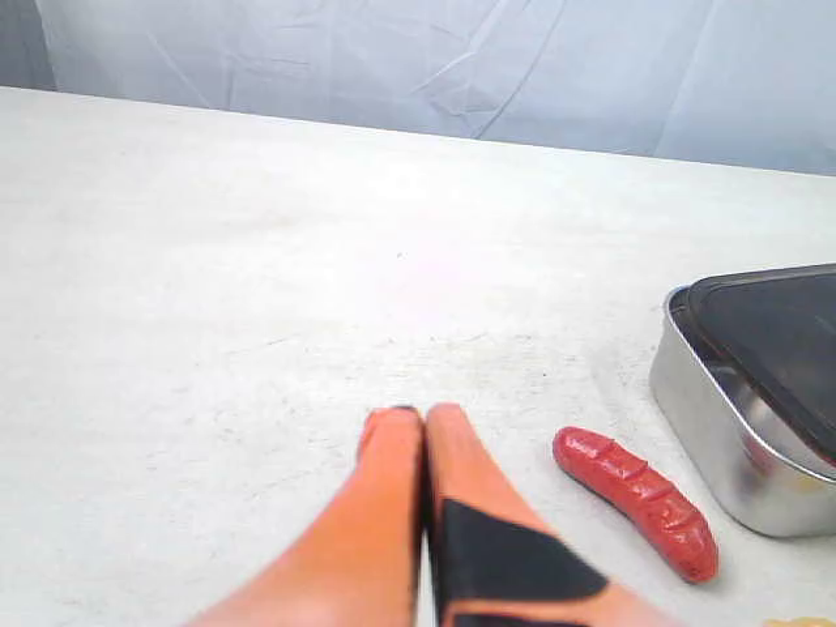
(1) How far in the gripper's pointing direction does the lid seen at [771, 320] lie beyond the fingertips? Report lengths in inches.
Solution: Roughly 9 in
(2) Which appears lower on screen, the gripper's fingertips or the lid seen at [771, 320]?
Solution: The gripper's fingertips
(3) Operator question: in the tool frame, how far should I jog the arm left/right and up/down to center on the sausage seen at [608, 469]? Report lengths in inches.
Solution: Right 4 in, down 5 in
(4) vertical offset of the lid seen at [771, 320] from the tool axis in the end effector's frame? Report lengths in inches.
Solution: Down 3 in
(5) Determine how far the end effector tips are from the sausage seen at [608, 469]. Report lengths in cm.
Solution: Roughly 24 cm
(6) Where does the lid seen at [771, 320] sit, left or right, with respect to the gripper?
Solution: Right
